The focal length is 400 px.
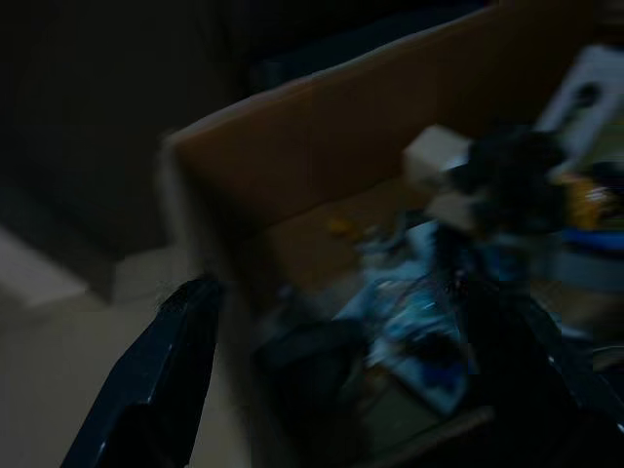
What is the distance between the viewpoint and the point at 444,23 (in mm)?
395

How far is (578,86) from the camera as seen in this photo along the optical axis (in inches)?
15.98

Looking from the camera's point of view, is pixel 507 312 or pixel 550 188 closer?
pixel 507 312

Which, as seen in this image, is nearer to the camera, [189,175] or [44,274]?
[189,175]

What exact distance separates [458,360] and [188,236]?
27.9cm

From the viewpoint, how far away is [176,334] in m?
0.08

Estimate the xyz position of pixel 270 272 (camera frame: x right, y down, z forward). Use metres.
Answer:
(-0.054, 0.048, 0.490)

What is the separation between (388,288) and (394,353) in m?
0.07

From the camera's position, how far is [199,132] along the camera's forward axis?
37.6 cm

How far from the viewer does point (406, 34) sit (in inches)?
17.17

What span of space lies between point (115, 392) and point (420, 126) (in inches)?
18.31

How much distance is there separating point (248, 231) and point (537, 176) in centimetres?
32.6

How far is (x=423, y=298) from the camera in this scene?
41.4 centimetres

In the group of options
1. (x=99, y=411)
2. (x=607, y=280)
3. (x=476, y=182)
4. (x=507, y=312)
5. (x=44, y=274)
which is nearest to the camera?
(x=99, y=411)

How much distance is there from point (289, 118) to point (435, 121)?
18.9cm

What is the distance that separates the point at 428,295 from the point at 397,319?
0.132 feet

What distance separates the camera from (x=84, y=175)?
841 mm

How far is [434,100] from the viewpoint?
1.482ft

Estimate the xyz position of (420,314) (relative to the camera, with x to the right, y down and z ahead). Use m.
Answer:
(0.108, 0.083, 0.407)

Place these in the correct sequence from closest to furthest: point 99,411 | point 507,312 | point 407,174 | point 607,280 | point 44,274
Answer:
1. point 99,411
2. point 507,312
3. point 607,280
4. point 407,174
5. point 44,274

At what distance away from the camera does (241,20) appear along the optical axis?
419 millimetres

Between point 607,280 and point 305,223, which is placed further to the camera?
point 305,223

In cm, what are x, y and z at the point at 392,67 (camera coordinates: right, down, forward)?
(7.8, -16.5, 39.7)
